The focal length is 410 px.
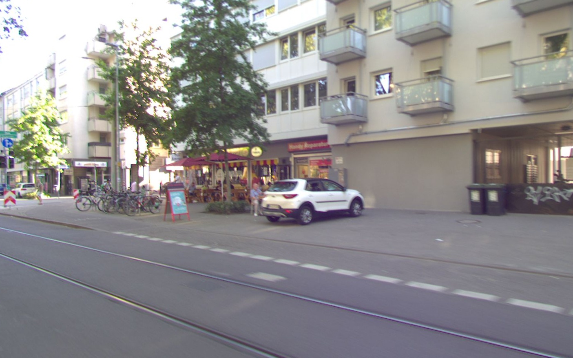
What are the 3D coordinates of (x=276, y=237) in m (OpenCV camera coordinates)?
(-0.24, 1.51, 10.86)

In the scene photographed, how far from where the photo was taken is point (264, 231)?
12.0 meters

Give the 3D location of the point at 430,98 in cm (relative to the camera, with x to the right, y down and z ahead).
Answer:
(515, -279, 1423)

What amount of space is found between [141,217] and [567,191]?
15.9 meters

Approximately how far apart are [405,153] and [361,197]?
3.15 metres

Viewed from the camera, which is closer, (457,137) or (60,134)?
(457,137)

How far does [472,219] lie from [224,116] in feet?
33.6

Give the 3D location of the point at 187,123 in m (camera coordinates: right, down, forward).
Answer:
(-4.14, -2.30, 17.56)

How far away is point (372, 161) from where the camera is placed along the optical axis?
1765cm

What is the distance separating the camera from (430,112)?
50.0ft

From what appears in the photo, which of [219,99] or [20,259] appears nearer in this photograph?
[20,259]

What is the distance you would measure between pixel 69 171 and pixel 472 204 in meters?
42.4

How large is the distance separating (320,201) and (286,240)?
3290 mm

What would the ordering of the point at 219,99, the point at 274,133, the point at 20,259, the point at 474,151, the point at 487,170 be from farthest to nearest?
the point at 274,133
the point at 219,99
the point at 487,170
the point at 474,151
the point at 20,259

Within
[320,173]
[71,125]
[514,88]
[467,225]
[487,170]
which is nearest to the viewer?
[467,225]

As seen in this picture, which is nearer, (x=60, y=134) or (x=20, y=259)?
(x=20, y=259)

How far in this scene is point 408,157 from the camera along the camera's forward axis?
1636 centimetres

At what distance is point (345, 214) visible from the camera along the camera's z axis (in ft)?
47.3

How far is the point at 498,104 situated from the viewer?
534 inches

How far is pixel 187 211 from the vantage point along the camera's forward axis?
51.1ft

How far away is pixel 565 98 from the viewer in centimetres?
1211

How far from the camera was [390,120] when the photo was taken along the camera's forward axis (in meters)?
16.7

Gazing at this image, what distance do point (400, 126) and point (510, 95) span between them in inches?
170
